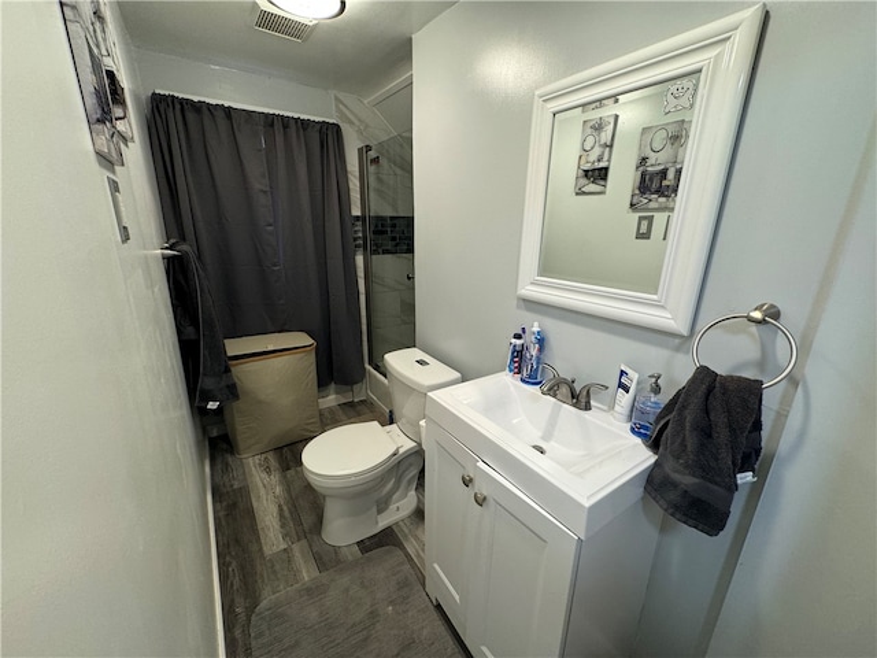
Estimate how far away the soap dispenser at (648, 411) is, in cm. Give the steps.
Endpoints: (660, 373), (635, 436)
Physical size: about 18.8 cm
Size in the image = sqrt((660 - 635)^2 + (436 - 373)^2) = 68 px
Focal length: about 350 px
Depth = focal length * physical size / size in the image = 350 * 18.8 / 68 = 96.8 cm
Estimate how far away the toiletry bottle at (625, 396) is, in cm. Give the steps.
Endpoints: (630, 367), (620, 421)
Physical size: about 16.2 cm
Size in the image = sqrt((630 - 620)^2 + (421 - 367)^2) = 55 px
Depth = focal length * physical size / size in the image = 350 * 16.2 / 55 = 103.1 cm
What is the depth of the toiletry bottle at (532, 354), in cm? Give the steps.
Endpoints: (536, 322), (531, 385)
Physical size: about 23.3 cm
Size in the image = sqrt((536 - 531)^2 + (385 - 322)^2) = 63 px
Depth = focal length * physical size / size in the image = 350 * 23.3 / 63 = 129.4 cm
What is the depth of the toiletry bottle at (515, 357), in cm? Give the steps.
Endpoints: (519, 332), (513, 376)
Physical size: about 16.9 cm
Size in the image = sqrt((519 - 513)^2 + (376 - 332)^2) = 44 px
Depth = focal length * physical size / size in the image = 350 * 16.9 / 44 = 134.4 cm
